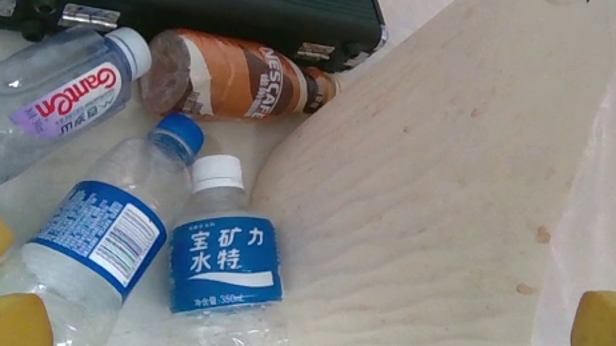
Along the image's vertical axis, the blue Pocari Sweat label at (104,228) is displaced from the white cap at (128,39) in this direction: down.
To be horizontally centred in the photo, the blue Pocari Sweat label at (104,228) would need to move right.
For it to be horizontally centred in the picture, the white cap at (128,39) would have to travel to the right.
